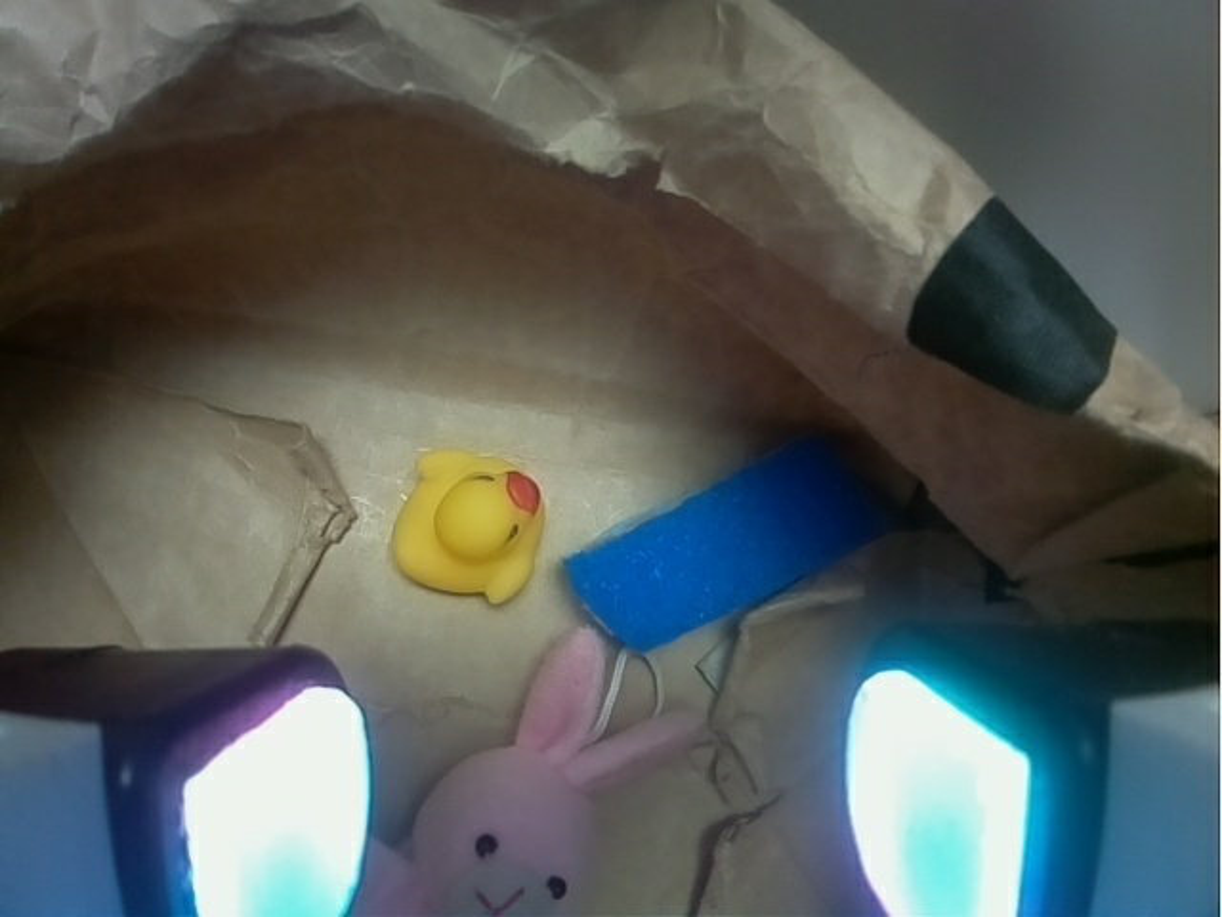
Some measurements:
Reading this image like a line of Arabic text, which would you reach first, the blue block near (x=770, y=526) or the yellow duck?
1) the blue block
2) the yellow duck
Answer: 1
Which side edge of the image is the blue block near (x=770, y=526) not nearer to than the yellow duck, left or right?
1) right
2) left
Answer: 2
